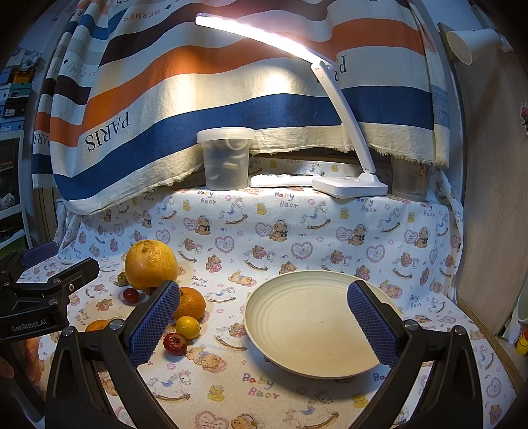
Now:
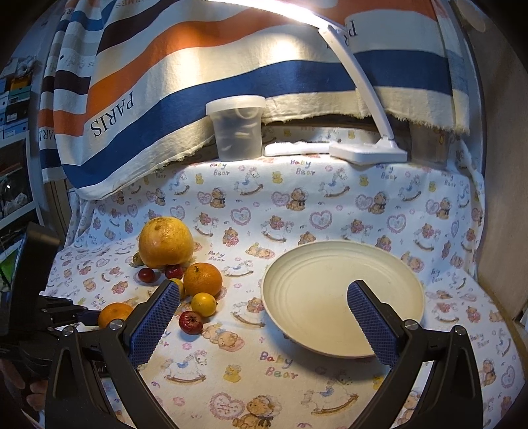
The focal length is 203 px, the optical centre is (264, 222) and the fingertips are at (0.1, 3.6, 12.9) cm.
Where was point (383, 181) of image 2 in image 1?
[363, 214]
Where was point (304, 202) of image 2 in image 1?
[286, 233]
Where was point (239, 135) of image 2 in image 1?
[227, 165]
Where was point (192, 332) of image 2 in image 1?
[177, 353]
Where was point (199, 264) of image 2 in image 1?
[183, 288]
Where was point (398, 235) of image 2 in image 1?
[377, 265]
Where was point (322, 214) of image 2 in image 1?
[303, 245]
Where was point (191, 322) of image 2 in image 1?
[175, 343]
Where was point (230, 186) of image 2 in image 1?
[215, 215]
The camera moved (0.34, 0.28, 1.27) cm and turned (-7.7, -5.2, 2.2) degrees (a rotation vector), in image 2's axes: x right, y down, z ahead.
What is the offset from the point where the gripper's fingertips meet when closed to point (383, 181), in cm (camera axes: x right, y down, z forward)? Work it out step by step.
In image 1: (363, 214)
Lens distortion: too large to triangulate
Estimated depth ~ 26.3 cm
Right of the camera ~ 17.9 cm
Down from the camera ~ -6.2 cm
From the fingertips = (right, down, depth) - fingertips = (17.9, -6.2, 26.3) - (0.1, 3.6, 12.9) = (17.8, -9.8, 13.4) cm
Would closing now pinch that exact spot? no
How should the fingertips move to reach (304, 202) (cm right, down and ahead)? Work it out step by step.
In image 1: (286, 233)
Lens distortion: small
Without the rotation = (286, 233) rotated by (7.7, 5.2, -2.2) degrees = (305, 204)
Disparity in y = 204 - 202 = 2 px, too small to triangulate
Estimated depth ~ 30.6 cm
Right of the camera ~ 6.2 cm
Down from the camera ~ -3.1 cm
From the fingertips = (right, down, depth) - fingertips = (6.2, -3.1, 30.6) - (0.1, 3.6, 12.9) = (6.1, -6.7, 17.7) cm
Would closing now pinch that exact spot? no
